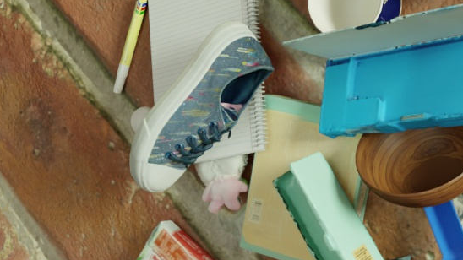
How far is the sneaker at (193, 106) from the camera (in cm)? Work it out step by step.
Edges: (260, 41), (131, 175)
Physical span parallel to the image plane ≈ 21.5 cm
Apparent span = √((260 - 131)² + (175 - 41)²) = 186 px
Focal length ≈ 780 px
Depth = focal length × physical span / apparent span = 780 × 21.5 / 186 = 90.2 cm
